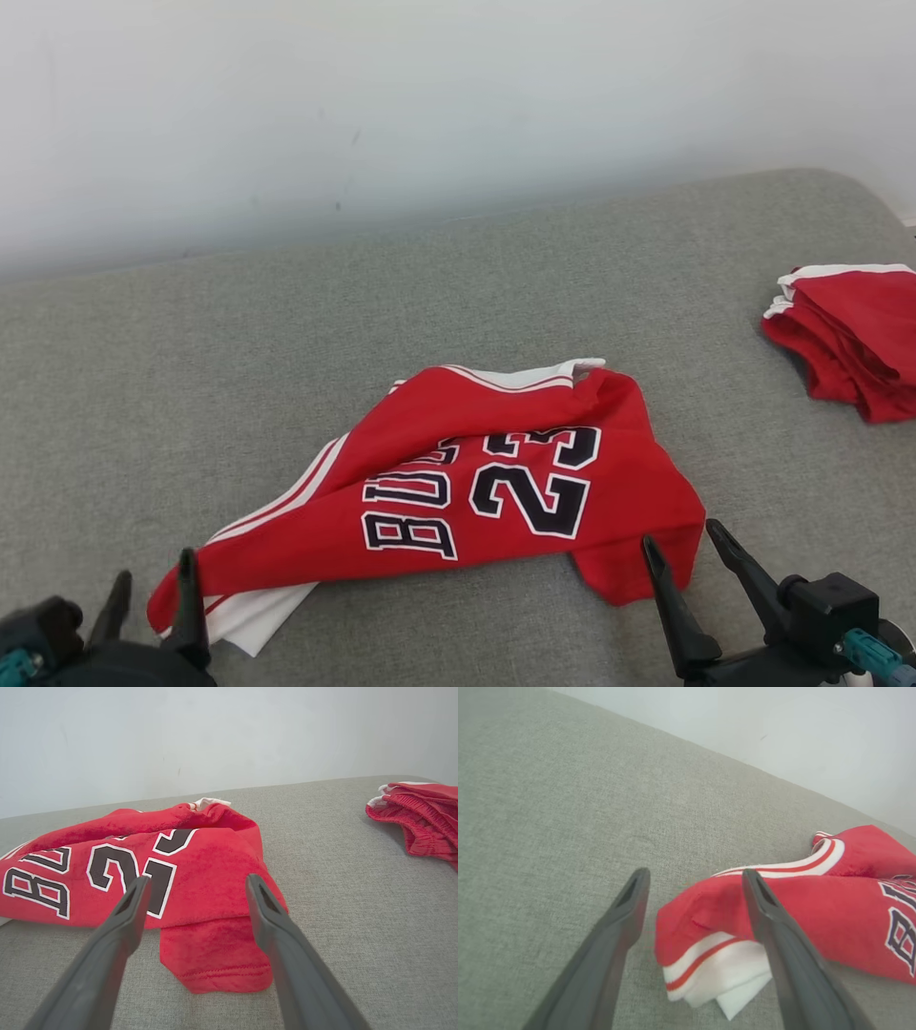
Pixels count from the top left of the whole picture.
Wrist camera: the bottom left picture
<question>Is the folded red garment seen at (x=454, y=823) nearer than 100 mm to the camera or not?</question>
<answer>no</answer>
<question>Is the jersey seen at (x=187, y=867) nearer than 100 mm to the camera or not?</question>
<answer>no</answer>
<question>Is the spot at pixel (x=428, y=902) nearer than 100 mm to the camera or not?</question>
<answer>no</answer>
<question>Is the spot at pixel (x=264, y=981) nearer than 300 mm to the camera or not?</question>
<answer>yes</answer>
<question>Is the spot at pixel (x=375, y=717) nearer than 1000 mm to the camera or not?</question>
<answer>yes</answer>
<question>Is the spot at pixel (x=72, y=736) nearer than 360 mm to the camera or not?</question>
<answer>no</answer>
